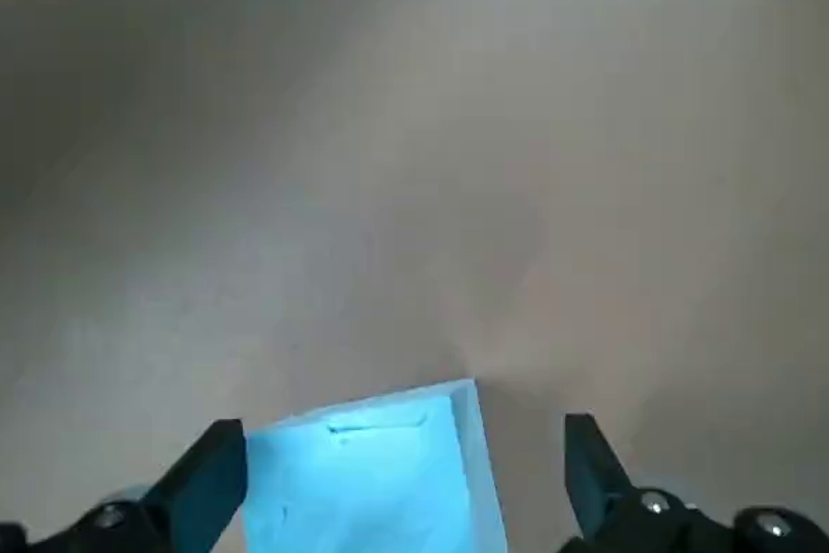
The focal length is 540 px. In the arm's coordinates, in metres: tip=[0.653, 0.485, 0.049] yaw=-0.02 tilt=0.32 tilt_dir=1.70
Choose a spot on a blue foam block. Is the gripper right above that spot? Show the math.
Blue foam block: pixel (380, 479)
Spot straight below the gripper: (410, 420)
Gap right in the image ≈ -0.008 m
Gap up in the image ≈ -0.014 m
Image right, in the arm's axes = (cos(yaw), sin(yaw)) = (cos(-0.02), sin(-0.02)) = (1.000, -0.020)
Image up, in the arm's axes = (-sin(yaw), cos(yaw)) = (0.020, 1.000)
Move = gap right · image right + gap up · image up = -0.008 · (1.000, -0.020) + (-0.014) · (0.020, 1.000) = (-0.008, -0.014) m
New position = tip + move = (0.653, 0.485) + (-0.008, -0.014) = (0.645, 0.471) m
Length of the move = √((-0.008)² + (-0.014)²) = 0.016 m
Lined up (within 0.02 m)? 0.016 < 0.02, so yes
